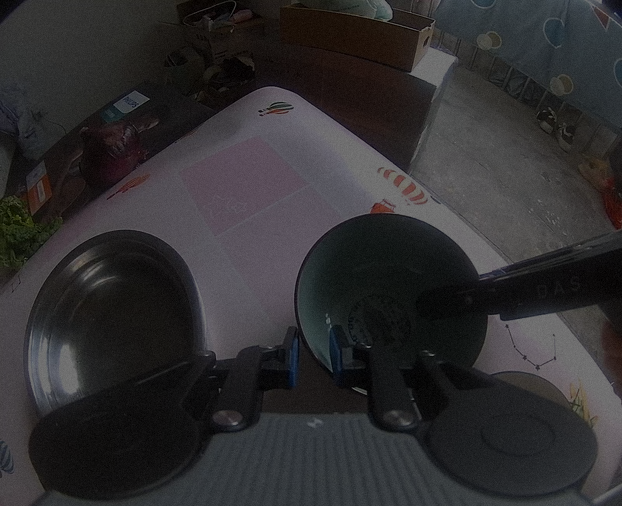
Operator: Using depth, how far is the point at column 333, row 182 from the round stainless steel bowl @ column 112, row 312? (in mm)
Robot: 229 mm
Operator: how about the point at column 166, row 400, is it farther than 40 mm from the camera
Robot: Yes
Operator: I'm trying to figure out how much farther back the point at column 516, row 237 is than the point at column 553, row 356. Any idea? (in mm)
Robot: 680 mm
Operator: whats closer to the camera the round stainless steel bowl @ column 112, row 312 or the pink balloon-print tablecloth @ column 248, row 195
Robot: The round stainless steel bowl
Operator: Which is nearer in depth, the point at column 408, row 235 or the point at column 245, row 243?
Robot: The point at column 408, row 235
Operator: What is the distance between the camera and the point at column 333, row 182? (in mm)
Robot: 271 mm
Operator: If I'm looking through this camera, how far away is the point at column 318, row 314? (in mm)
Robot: 171 mm
